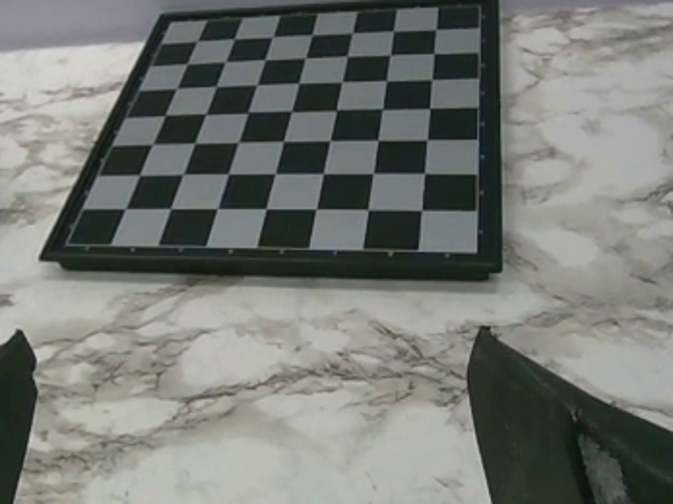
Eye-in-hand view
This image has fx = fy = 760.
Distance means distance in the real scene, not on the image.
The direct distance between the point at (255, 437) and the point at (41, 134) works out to 37.3 centimeters.
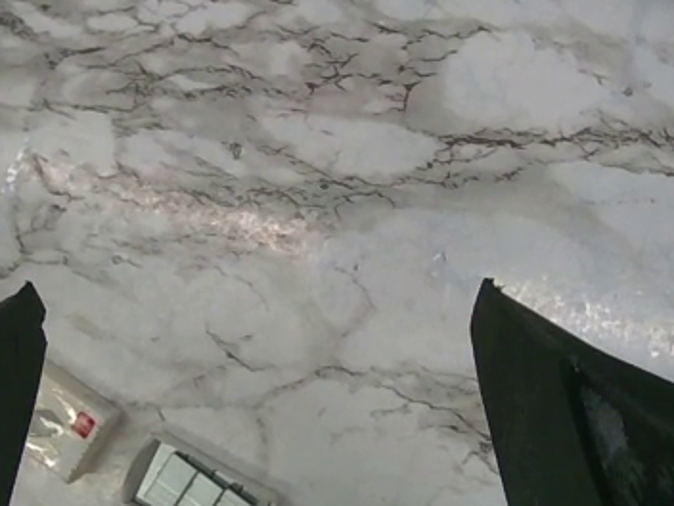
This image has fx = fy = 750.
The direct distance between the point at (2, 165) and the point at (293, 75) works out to 13.9 centimeters.
